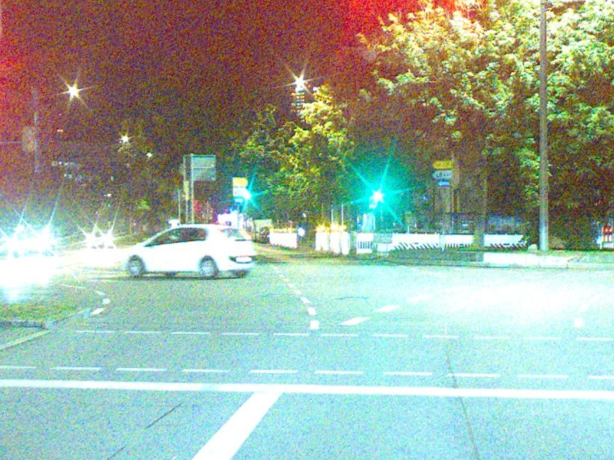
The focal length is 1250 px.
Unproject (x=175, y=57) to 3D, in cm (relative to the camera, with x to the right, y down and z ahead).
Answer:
(-682, -862, 6683)

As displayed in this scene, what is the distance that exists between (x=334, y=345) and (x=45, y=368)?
3.79 metres

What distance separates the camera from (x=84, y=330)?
18.4m

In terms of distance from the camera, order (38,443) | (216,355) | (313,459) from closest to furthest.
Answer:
(313,459) < (38,443) < (216,355)

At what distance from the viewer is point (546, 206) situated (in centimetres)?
4452

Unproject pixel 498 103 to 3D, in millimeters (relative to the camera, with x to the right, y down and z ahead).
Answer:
(6916, -4350, 44796)

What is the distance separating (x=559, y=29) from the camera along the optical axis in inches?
1945

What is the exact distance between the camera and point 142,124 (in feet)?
224

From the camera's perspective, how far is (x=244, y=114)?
6968cm

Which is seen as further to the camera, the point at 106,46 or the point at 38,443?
the point at 106,46

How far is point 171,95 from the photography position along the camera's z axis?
6643 centimetres

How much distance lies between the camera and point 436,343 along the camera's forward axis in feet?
53.1

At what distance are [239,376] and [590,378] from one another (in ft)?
11.5

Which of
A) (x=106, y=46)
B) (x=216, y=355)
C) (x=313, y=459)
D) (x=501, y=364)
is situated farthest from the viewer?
(x=106, y=46)

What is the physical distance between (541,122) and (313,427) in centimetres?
3645

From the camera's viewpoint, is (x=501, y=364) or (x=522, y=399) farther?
(x=501, y=364)

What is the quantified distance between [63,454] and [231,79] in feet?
191

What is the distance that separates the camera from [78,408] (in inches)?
425

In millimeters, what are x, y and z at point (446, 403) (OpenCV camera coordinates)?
(1194, 1421, 10694)

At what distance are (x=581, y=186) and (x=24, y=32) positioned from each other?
34742 mm

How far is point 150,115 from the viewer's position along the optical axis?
67791 millimetres

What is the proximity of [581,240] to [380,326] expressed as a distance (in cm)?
3507
